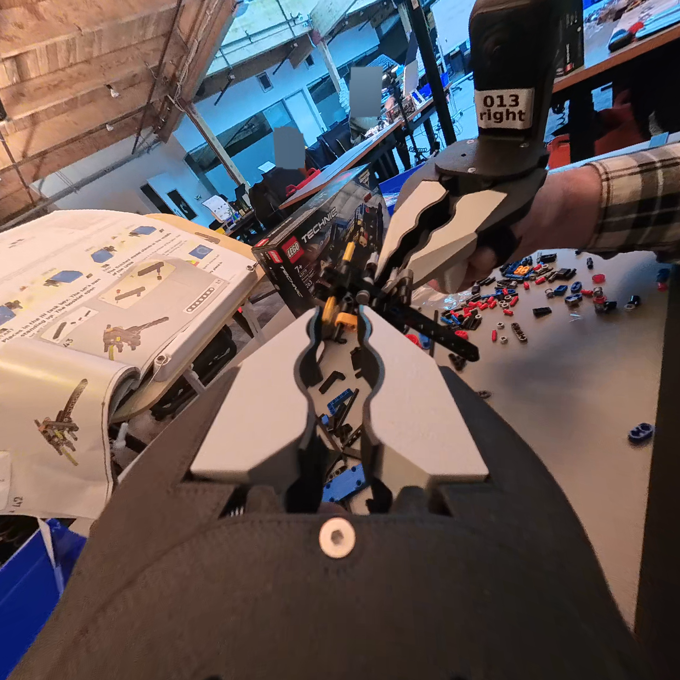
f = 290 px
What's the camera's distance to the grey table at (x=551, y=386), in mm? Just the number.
261

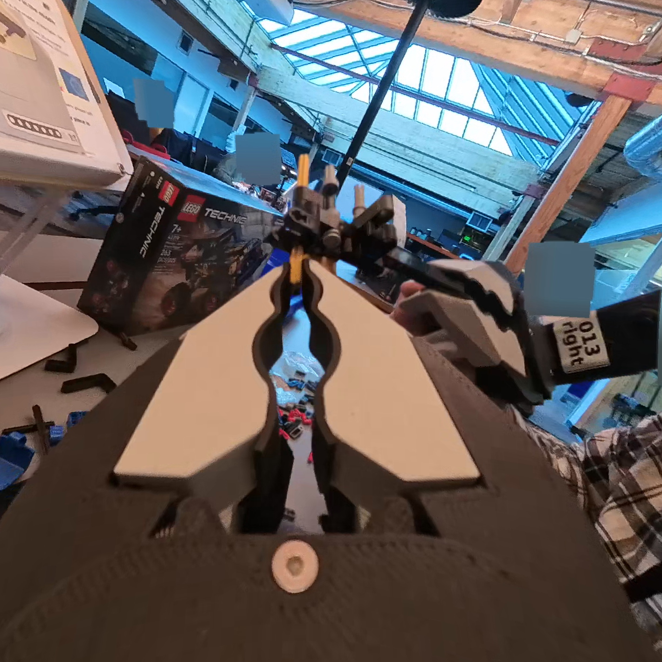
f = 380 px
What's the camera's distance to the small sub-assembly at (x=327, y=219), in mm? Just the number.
147

